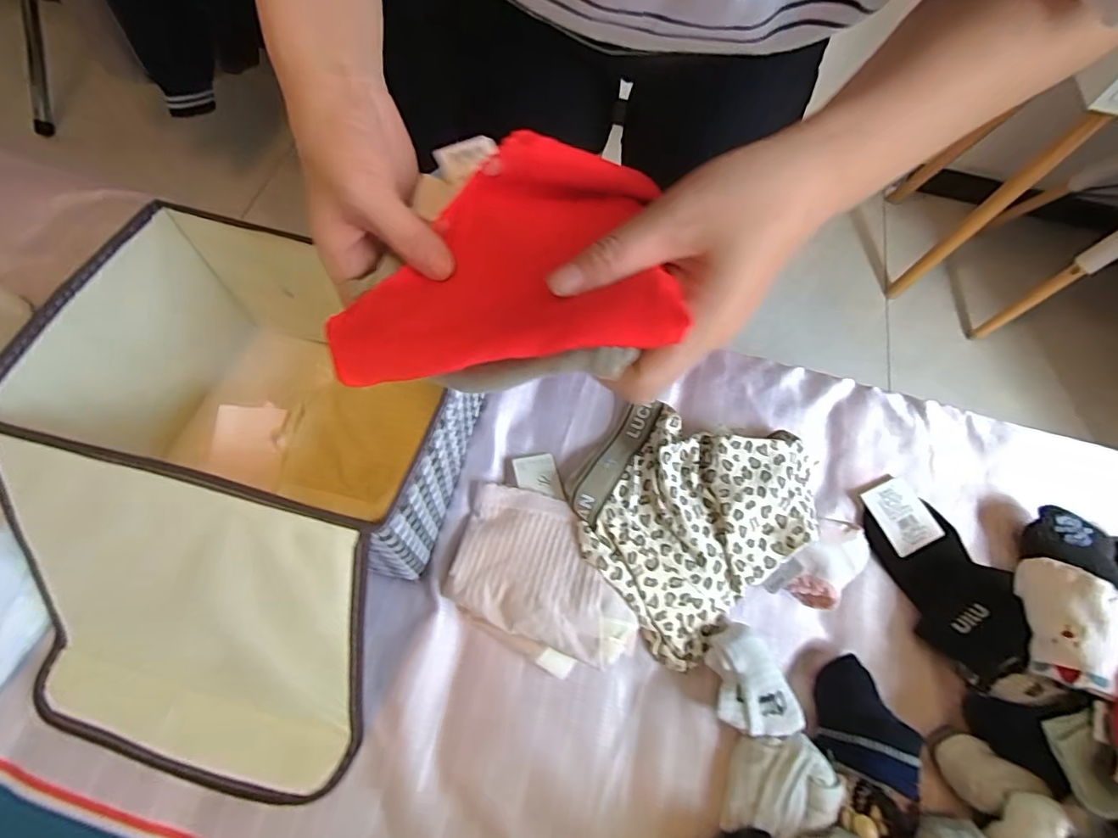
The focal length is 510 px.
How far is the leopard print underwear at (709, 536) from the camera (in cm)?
43.9
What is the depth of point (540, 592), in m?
0.40
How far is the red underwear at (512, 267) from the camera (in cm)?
23.0
